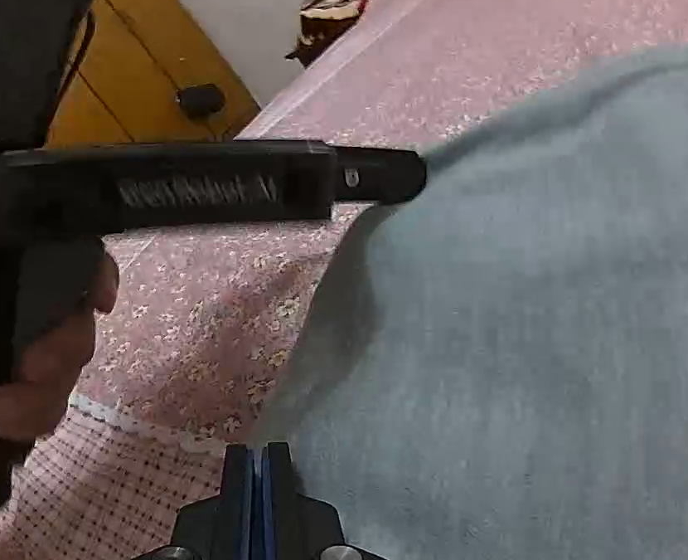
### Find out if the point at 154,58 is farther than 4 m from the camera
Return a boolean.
False

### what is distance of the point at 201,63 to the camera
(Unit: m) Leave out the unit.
2.50

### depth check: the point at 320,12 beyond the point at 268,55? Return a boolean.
False

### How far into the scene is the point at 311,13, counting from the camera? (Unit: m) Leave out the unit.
1.85

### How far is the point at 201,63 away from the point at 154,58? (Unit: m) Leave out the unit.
0.30

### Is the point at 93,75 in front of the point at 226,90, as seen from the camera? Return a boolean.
True

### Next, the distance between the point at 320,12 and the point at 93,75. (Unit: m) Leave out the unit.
1.02

